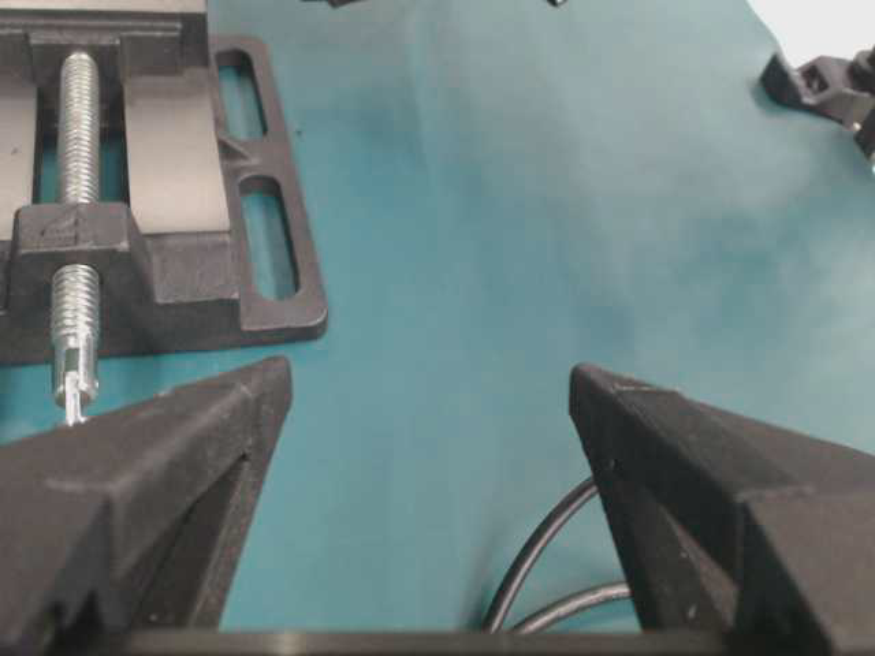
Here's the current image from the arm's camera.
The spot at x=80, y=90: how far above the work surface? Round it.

It's 5 cm up.

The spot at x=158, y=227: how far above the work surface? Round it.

Its height is 3 cm.

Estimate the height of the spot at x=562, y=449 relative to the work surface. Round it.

Its height is 0 cm.

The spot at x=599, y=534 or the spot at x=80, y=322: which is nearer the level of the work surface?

It's the spot at x=599, y=534.

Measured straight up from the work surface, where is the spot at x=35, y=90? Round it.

It's 3 cm up.

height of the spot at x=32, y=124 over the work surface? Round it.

It's 3 cm up.

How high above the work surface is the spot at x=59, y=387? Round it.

Its height is 5 cm.

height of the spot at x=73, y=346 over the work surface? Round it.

Its height is 5 cm.

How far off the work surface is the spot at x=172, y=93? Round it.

It's 3 cm up.

